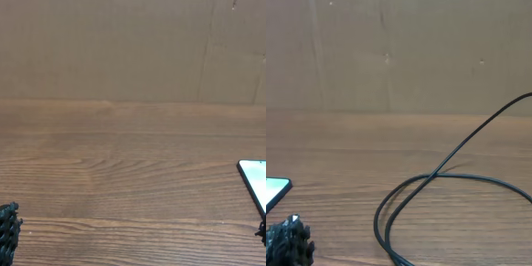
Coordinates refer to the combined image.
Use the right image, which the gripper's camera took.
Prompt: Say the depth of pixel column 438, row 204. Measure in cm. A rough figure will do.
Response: 38cm

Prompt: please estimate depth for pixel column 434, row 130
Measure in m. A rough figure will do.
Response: 0.57m

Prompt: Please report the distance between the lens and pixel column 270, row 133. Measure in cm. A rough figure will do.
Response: 62cm

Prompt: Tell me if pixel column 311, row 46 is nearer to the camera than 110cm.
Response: Yep

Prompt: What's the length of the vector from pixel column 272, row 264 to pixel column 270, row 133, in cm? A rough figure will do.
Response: 57cm

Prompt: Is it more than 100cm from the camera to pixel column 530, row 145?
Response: Nope

